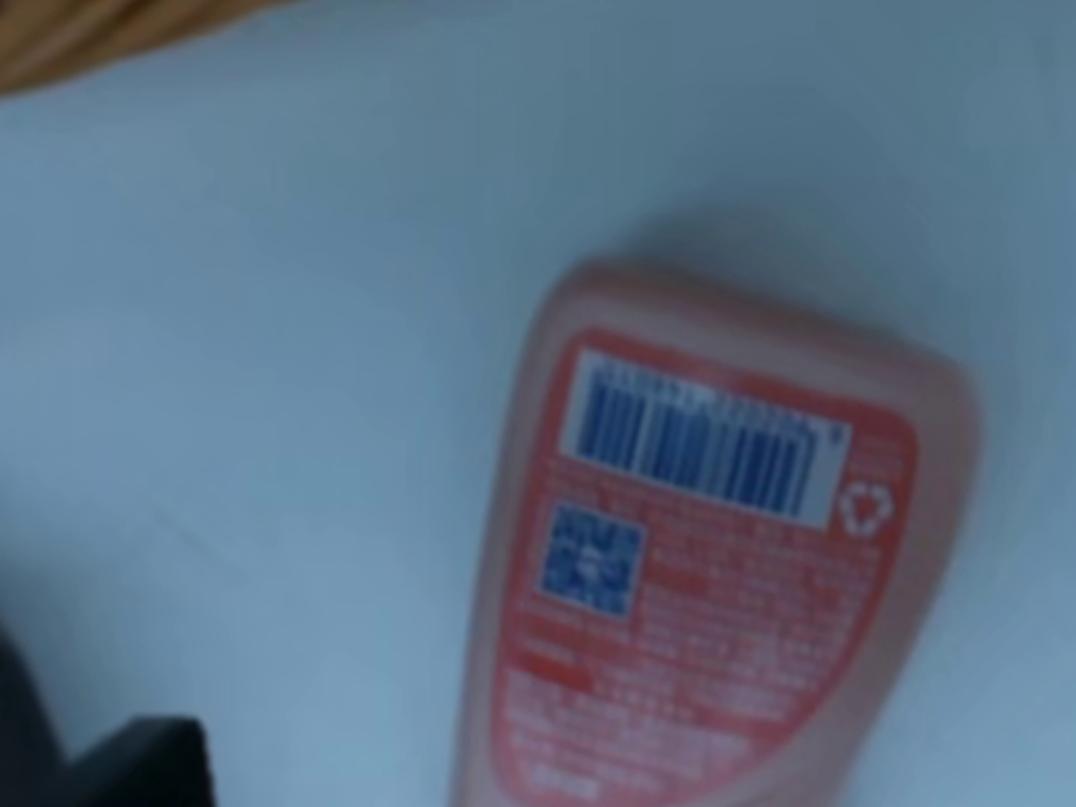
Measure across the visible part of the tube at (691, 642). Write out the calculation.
Real size ~ 5.3 cm
Edge pixels: (475, 599), (893, 683)
Apparent size = sqrt((893 - 475)**2 + (683 - 599)**2) = 426 px
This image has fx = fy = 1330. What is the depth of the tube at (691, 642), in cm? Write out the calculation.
Depth = focal length * real size / apparent size = 1330 * 5.3 / 426 = 16.5 cm
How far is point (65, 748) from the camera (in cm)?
19.5
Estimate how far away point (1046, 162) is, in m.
0.17
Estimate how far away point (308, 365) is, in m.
0.18
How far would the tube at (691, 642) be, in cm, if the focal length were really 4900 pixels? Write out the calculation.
Depth = focal length * real size / apparent size = 4900 * 5.3 / 426 = 61.0 cm
